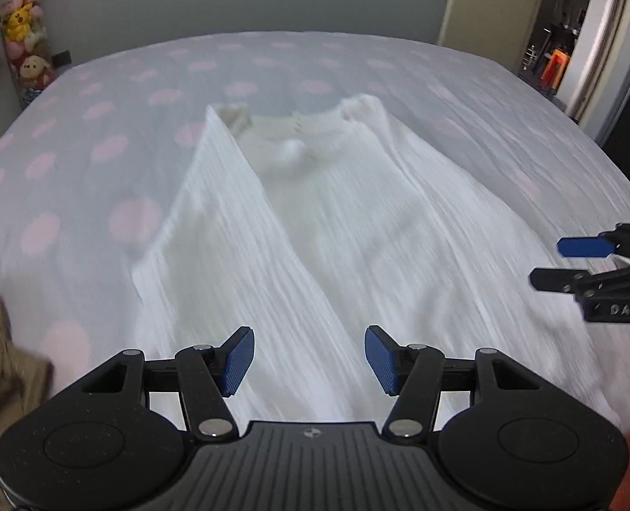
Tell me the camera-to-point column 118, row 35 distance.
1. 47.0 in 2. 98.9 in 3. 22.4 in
1

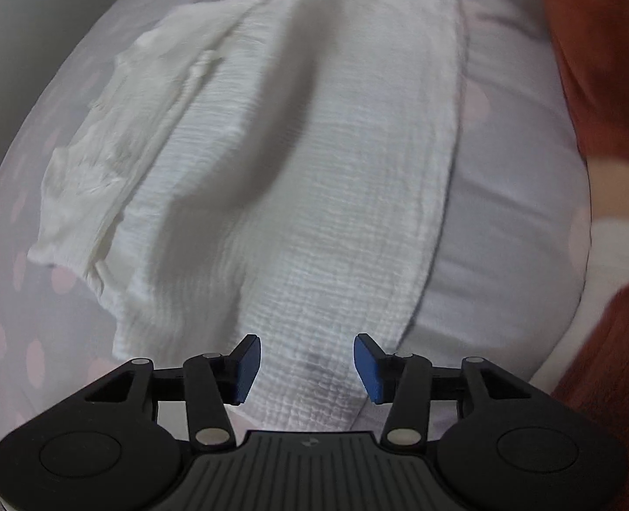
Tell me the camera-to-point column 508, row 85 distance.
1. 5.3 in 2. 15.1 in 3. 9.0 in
3

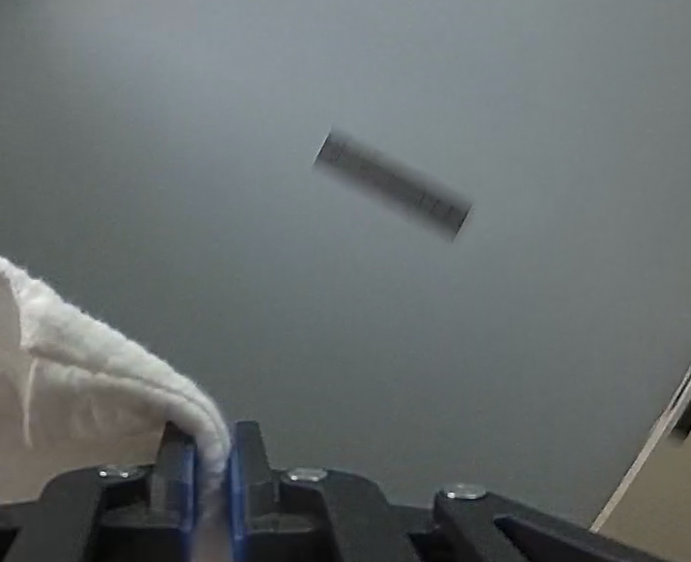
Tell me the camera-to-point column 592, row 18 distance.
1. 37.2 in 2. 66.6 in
2

